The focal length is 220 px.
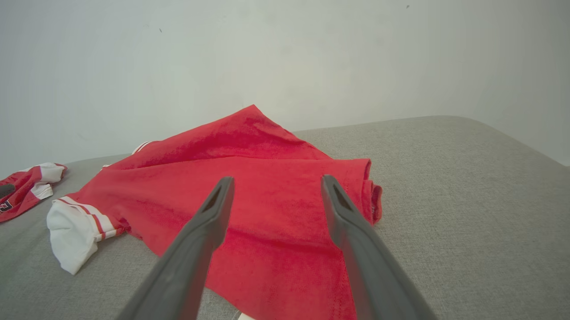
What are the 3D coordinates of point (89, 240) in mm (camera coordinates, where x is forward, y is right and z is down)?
(242, -225, 72)

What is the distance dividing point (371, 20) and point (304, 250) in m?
0.531

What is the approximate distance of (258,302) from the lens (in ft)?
0.579

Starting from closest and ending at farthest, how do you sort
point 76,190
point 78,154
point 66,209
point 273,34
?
1. point 66,209
2. point 76,190
3. point 273,34
4. point 78,154

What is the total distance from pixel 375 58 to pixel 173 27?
492mm

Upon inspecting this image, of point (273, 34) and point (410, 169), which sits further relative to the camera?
point (273, 34)

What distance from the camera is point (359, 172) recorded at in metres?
0.198

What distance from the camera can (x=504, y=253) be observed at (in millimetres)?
176

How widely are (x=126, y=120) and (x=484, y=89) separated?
994 mm

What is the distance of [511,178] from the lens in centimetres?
24.7

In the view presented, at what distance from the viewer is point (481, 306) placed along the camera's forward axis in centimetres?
15.0

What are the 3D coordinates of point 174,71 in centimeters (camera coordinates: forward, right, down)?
(56.7, -29.3, -28.1)

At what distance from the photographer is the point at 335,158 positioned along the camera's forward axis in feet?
1.095

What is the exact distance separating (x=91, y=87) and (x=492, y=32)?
1035 mm

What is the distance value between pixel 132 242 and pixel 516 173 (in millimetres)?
469

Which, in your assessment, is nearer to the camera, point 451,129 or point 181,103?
point 451,129

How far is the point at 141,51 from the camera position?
546 millimetres

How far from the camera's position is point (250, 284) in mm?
189

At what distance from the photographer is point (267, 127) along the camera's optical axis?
0.299m

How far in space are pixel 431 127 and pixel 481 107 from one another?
30.6cm

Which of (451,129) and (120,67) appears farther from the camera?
(120,67)

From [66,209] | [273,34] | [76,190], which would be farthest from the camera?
[273,34]

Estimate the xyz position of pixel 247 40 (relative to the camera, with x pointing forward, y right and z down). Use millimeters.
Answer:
(516, -90, -331)
